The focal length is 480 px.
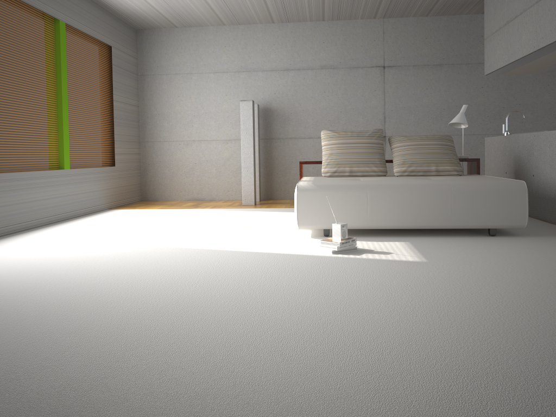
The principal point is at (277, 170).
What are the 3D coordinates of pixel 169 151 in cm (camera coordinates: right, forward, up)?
(-198, 880, 35)

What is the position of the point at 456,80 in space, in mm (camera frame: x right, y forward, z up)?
(3075, 8274, 1542)

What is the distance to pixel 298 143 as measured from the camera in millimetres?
8565

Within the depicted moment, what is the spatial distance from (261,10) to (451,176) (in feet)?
13.6

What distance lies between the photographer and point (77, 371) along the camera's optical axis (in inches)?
71.4

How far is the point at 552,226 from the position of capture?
199 inches

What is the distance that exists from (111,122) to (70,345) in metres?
6.61

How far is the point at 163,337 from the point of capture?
7.02ft

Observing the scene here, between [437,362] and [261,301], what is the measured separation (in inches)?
42.4

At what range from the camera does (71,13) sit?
6507mm

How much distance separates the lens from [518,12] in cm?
605

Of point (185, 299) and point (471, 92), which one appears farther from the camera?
point (471, 92)

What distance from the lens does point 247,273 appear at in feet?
10.7

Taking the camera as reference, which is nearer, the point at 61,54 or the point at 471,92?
the point at 61,54

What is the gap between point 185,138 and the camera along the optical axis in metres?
8.76

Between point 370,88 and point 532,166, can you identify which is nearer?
point 532,166

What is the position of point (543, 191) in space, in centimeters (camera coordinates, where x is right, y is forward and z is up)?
(301, 544, -25)

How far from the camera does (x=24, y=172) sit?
17.8 feet

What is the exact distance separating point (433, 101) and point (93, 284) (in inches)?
268

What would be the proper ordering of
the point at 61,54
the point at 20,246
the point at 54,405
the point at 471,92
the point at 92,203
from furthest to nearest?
the point at 471,92 → the point at 92,203 → the point at 61,54 → the point at 20,246 → the point at 54,405

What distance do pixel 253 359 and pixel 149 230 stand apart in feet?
11.9

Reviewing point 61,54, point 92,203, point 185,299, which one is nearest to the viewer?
point 185,299

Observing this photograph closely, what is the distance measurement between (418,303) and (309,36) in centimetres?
668
